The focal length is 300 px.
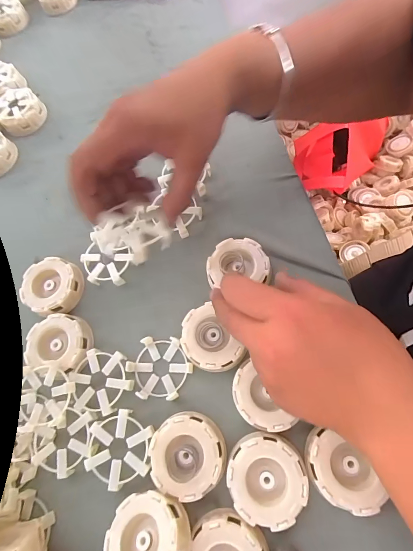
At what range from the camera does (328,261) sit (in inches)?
11.95

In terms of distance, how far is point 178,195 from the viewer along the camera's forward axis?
0.238m

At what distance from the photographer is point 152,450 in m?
0.250

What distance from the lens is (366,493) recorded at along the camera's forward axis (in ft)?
0.725

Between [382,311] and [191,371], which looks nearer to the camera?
[191,371]

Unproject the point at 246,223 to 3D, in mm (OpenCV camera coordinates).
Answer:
(44, -57, 331)

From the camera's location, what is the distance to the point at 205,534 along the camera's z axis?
0.741 feet

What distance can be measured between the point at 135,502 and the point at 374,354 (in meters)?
0.210

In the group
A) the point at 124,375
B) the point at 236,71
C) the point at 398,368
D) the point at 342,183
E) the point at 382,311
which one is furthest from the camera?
the point at 342,183

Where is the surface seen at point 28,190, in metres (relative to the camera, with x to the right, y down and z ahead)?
(-0.220, -0.105, 0.376)

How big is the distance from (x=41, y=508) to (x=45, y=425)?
0.225 ft

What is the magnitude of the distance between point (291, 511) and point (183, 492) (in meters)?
0.082

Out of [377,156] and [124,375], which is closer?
[124,375]

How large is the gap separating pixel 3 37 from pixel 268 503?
697 millimetres

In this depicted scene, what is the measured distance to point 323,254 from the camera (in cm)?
30.8

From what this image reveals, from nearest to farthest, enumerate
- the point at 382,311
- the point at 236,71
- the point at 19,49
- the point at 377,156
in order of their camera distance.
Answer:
the point at 236,71, the point at 382,311, the point at 19,49, the point at 377,156

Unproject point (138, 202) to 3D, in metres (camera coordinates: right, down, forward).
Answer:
(-0.059, -0.064, 0.263)

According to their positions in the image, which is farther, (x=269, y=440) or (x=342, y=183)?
(x=342, y=183)

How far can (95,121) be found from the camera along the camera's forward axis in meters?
0.409

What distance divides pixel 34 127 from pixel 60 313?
0.900 feet

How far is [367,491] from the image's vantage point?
8.72 inches

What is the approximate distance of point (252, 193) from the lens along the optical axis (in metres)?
0.342

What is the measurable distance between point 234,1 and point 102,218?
1.486 metres
